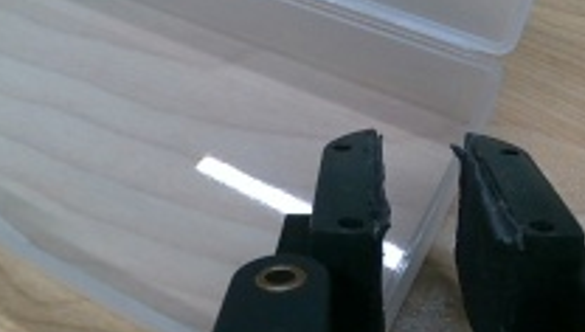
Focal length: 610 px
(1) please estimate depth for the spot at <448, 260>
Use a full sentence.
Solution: The picture puts the spot at <448, 260> at a depth of 9.8 centimeters.
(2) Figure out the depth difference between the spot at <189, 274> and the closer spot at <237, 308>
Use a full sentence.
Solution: The front-to-back separation from the spot at <237, 308> back to the spot at <189, 274> is 5.5 centimeters.
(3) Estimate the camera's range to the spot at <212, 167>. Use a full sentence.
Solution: The distance between the camera and the spot at <212, 167> comes out to 13.4 centimeters.
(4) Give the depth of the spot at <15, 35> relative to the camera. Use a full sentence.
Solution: The estimated depth of the spot at <15, 35> from the camera is 16.2 centimeters.
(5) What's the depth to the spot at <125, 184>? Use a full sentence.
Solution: The distance from the camera to the spot at <125, 184> is 13.4 centimeters.
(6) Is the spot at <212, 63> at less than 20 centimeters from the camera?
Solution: Yes.
